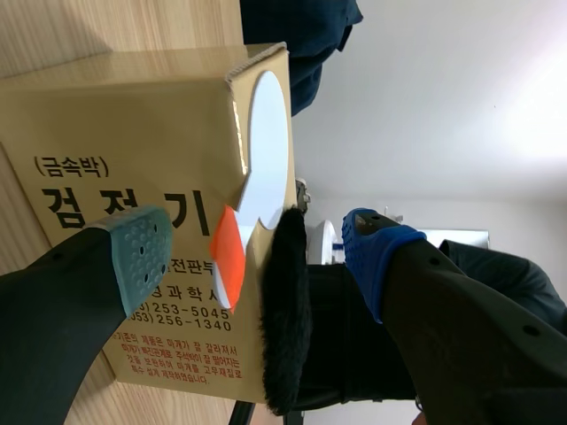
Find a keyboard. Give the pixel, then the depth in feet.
Not in the image.
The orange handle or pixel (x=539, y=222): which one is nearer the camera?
orange handle
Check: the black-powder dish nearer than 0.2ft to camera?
Black-powder dish not found.
